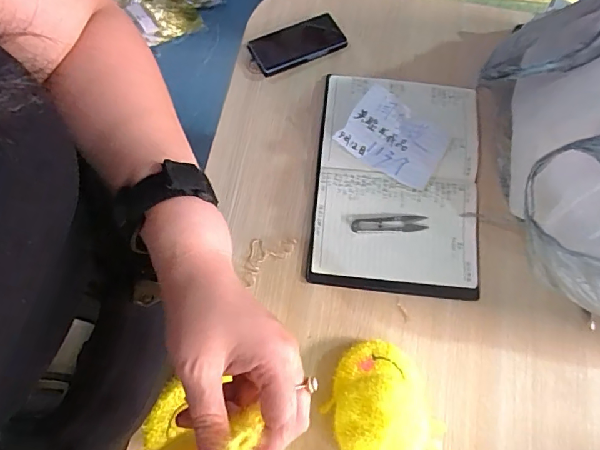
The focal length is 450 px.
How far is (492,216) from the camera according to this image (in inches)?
28.13

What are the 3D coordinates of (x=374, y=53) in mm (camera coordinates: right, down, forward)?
(139, -318, 841)

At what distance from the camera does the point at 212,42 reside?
1626 millimetres

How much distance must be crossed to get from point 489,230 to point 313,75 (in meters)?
0.39

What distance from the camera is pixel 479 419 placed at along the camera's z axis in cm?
62.8

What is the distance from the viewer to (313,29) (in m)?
0.81

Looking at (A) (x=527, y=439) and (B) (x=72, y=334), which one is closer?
(B) (x=72, y=334)

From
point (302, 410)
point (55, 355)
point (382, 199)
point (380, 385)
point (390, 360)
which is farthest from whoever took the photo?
point (382, 199)

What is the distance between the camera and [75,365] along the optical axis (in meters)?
0.32

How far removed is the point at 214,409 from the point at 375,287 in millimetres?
457

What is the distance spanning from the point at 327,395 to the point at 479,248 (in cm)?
32.0

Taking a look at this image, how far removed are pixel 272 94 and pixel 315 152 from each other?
0.442 ft

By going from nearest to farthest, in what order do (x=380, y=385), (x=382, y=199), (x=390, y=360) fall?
1. (x=380, y=385)
2. (x=390, y=360)
3. (x=382, y=199)

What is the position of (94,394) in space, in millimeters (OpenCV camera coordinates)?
(-151, 124, 333)

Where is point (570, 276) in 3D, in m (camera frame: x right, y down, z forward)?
(0.323, 0.061, 0.540)

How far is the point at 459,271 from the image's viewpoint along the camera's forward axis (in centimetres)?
68.6

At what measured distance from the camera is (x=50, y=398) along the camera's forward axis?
1.008 ft

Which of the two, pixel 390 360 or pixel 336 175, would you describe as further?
pixel 336 175

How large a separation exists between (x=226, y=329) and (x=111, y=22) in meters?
0.25

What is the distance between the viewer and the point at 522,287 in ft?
2.27

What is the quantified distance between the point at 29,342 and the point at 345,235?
481 millimetres

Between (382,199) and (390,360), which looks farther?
(382,199)

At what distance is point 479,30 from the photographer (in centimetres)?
83.3
